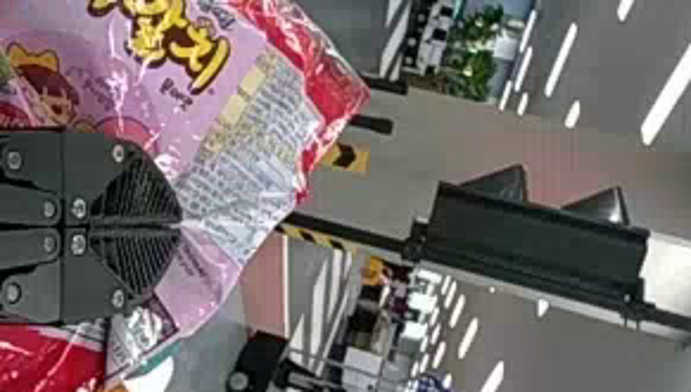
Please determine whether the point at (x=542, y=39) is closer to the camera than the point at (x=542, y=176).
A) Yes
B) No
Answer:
B
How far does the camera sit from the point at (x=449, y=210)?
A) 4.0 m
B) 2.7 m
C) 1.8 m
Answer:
C
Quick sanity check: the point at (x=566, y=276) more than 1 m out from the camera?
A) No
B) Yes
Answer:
B
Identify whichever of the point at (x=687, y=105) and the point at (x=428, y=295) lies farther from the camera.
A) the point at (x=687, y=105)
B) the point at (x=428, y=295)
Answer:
B
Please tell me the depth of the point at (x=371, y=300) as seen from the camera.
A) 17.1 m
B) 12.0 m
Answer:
B
